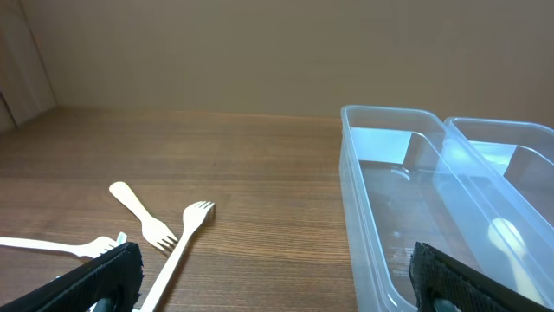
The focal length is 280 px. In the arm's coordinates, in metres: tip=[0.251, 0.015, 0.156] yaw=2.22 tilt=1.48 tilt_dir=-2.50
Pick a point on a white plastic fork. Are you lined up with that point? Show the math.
White plastic fork: at (158, 235)
Going straight down, the gripper lands: below the picture
Offset right in the picture ~ -0.127 m
Offset up in the picture ~ 0.158 m
Picture right, in the arm's axes = (cos(yaw), sin(yaw)) = (cos(2.22), sin(2.22)) = (-0.605, 0.797)
Picture up, in the arm's axes = (-sin(yaw), cos(yaw)) = (-0.797, -0.605)
Move = offset right * picture right + offset up * picture up = -0.127 * (-0.605, 0.797) + 0.158 * (-0.797, -0.605) = (-0.049, -0.197) m
New position = tip + move = (0.251, 0.015) + (-0.049, -0.197) = (0.202, -0.182) m
Length of the move = sqrt((-0.049)**2 + (-0.197)**2) = 0.203 m
Lined up (within 0.02 m)? 0.203 >= 0.02, so no
